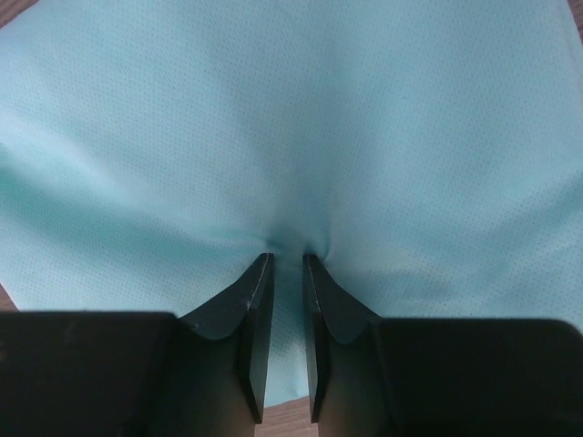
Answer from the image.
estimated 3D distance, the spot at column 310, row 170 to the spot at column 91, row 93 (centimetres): 8.9
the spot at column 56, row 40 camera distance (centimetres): 13.2
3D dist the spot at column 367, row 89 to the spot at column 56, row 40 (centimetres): 11.7
